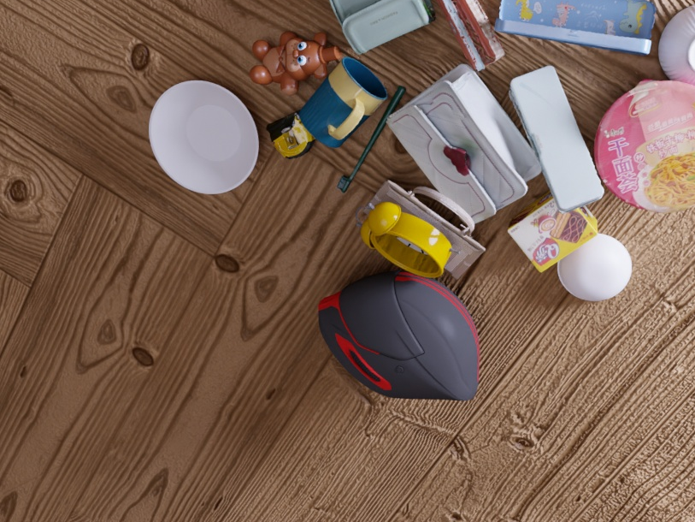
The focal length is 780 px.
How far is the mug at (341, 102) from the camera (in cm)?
111.2
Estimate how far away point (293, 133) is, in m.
1.157
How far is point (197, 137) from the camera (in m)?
1.180
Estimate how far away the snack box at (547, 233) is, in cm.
114.4
